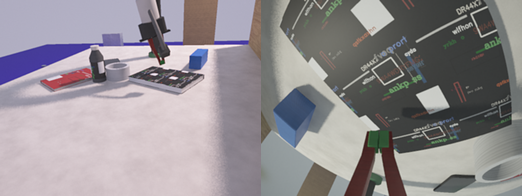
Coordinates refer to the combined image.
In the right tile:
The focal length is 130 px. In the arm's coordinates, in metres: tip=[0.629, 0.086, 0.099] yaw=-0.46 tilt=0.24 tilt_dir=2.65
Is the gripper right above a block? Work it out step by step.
Block: at (293, 117)
Going straight down, the gripper lands at: (387, 113)
Offset right in the image ~ -0.135 m
Offset up in the image ~ -0.025 m
Image right, in the arm's axes = (cos(yaw), sin(yaw)) = (cos(-0.46), sin(-0.46)) = (0.896, -0.444)
Image up, in the arm's axes = (-sin(yaw), cos(yaw)) = (0.444, 0.896)
Move = offset right * image right + offset up * image up = -0.135 * (0.896, -0.444) + (-0.025) * (0.444, 0.896) = (-0.132, 0.038) m
Goal = tip + move = (0.629, 0.086) + (-0.132, 0.038) = (0.497, 0.124) m
Length of the move = sqrt((-0.132)**2 + 0.038**2) = 0.137 m
Lined up (within 0.02 m)? 0.137 >= 0.02, so no
